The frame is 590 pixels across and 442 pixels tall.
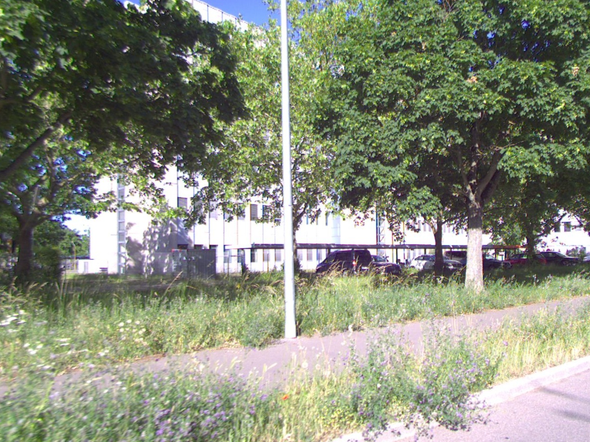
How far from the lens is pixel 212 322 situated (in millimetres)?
8000

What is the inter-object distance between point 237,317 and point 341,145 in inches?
224

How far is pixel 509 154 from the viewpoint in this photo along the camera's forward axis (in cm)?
1051

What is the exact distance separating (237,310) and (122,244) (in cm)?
4828

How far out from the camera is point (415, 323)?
9.34m

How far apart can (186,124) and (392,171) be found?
214 inches

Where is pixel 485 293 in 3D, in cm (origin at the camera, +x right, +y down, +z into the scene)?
(530, 195, 1322)

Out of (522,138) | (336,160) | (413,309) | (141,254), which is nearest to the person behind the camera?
(413,309)

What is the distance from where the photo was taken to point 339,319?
29.4 ft

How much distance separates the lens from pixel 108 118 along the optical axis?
8.11m

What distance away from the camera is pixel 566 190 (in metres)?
16.4

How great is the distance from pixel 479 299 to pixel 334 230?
5304 cm

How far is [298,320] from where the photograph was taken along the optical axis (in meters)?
8.73

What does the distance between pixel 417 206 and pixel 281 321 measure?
4.91 metres

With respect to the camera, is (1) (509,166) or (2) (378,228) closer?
(1) (509,166)

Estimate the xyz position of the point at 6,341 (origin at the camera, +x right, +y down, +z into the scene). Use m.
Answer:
(-4.04, 1.65, 7.21)

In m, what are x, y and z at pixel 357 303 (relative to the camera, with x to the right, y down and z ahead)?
(1.27, 1.63, 9.91)

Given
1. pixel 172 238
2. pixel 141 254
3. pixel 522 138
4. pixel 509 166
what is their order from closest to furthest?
pixel 509 166 → pixel 522 138 → pixel 172 238 → pixel 141 254

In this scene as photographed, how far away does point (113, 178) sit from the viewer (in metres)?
18.7

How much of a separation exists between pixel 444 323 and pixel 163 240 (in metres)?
42.3

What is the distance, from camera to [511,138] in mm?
12160

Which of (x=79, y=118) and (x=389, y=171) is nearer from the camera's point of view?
(x=79, y=118)

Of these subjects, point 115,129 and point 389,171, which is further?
point 389,171
